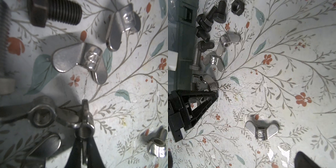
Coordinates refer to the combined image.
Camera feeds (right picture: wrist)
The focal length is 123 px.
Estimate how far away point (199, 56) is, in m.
0.296
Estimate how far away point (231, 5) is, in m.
0.218
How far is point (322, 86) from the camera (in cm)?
15.4
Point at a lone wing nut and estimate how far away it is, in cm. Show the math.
Pixel: (262, 130)
Edges: (248, 129), (277, 132)
Size in the image = √((277 − 248)² + (132 − 129)²) = 29 px
Actual size ≈ 4.7 cm
Distance = focal length × actual size / size in the image = 123 × 4.7 / 29 = 19.9 cm
